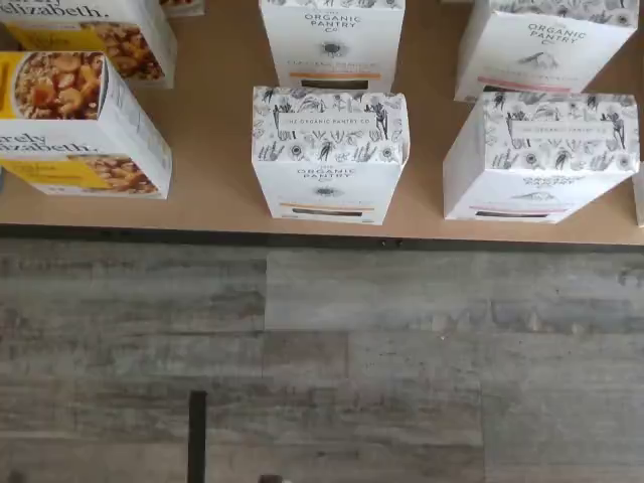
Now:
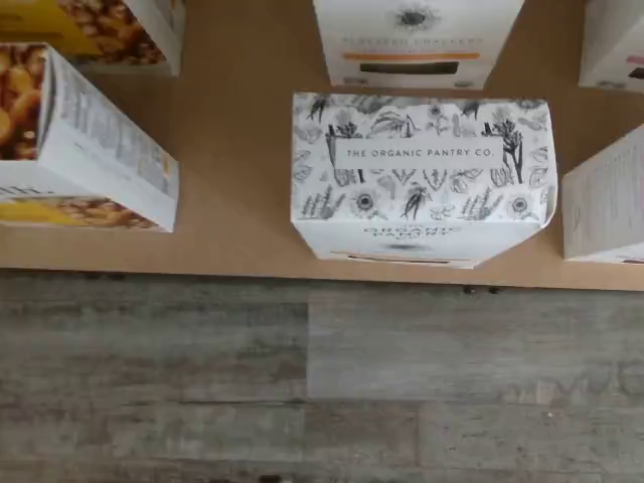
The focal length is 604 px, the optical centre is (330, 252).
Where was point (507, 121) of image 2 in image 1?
[378, 103]
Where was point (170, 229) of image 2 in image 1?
[165, 197]
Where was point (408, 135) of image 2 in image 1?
[321, 111]
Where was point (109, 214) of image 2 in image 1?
[126, 175]
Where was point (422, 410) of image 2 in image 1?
[350, 336]
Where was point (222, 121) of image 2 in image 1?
[205, 121]
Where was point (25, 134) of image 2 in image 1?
[90, 104]
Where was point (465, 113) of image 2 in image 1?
[354, 98]
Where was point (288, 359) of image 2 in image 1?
[251, 301]
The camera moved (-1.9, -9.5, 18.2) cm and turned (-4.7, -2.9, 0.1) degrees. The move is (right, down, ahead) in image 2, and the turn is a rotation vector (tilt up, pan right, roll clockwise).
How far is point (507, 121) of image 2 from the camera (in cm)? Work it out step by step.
Match in image 1: (378, 103)
Lens distortion: small
Without the rotation = (378, 103) rotated by (4.7, 2.9, -0.1) degrees = (410, 48)
Disparity in x = 410 - 507 = -97 px
Pixels from centre = 410 - 330 = 80 px
Depth = (focal length × move right - pixels from centre × move ahead) / disparity = (604 × (-1.9) - 80 × 18.2) / (-97) = (-1147.6 - 1456) / (-97) = -2603.6 / (-97) = 26.8 cm
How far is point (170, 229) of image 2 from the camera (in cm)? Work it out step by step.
Match in image 1: (165, 197)
Lens distortion: small
Without the rotation = (165, 197) rotated by (4.7, 2.9, -0.1) degrees = (196, 148)
Disparity in y = 148 - 229 = -81 px
Pixels from centre = 148 - 252 = -104 px
Depth = (focal length × move down - pixels from centre × move ahead) / disparity = (604 × (-9.5) - (-104) × 18.2) / (-81) = (-5738 - (-1892.8)) / (-81) = -3845.2 / (-81) = 47.5 cm
